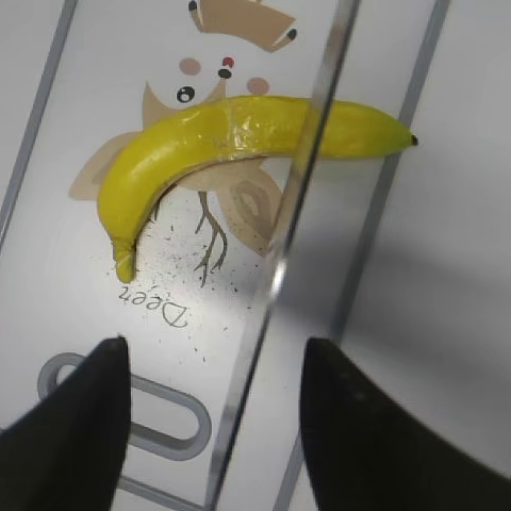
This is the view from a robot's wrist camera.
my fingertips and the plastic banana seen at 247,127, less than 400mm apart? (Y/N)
Y.
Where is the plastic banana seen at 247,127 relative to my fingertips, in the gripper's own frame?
Right by 19mm; up by 30mm; forward by 190mm.
